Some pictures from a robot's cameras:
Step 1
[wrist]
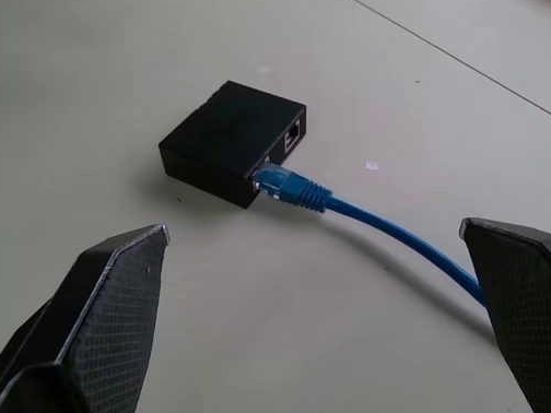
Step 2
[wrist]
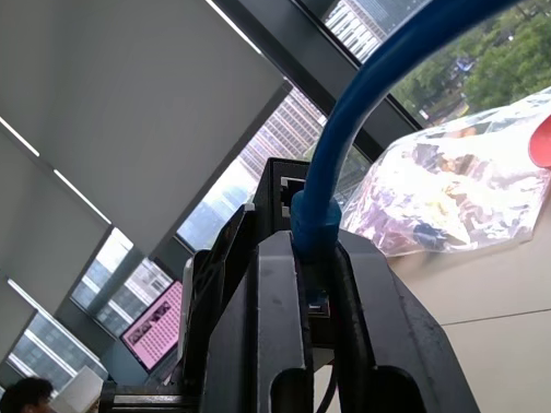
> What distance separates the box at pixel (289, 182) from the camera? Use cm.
13.8
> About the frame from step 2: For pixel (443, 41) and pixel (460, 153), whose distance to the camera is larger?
pixel (460, 153)
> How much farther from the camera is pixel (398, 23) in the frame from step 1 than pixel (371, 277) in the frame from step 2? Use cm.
22.8
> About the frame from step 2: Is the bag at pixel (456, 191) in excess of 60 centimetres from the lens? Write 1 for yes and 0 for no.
0
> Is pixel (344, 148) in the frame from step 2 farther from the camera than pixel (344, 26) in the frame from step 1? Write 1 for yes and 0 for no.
0
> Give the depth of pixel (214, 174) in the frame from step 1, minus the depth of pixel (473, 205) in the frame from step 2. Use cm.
-29.8
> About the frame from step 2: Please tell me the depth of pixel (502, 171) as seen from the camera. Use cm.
48.4
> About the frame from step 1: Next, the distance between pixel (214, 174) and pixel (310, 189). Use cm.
4.1
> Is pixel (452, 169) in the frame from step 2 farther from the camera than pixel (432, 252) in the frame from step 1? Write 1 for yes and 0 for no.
1
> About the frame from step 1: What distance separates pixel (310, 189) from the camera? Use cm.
17.7
